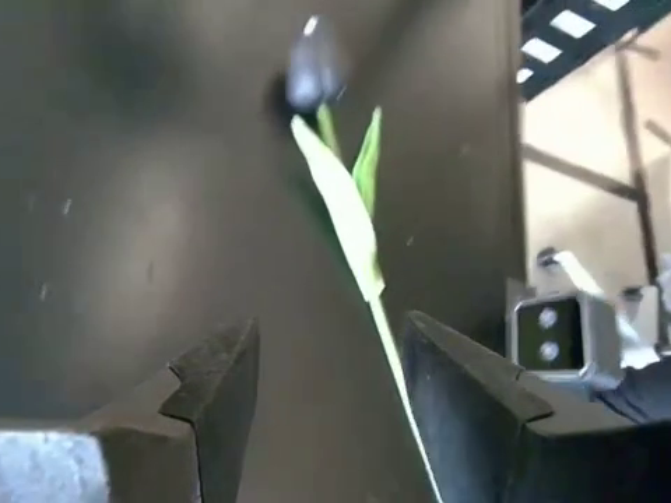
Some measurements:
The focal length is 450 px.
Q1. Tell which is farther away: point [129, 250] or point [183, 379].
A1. Point [129, 250]

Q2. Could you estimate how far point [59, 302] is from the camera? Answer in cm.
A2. Roughly 17.7 centimeters

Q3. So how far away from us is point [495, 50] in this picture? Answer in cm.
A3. Roughly 35.5 centimeters

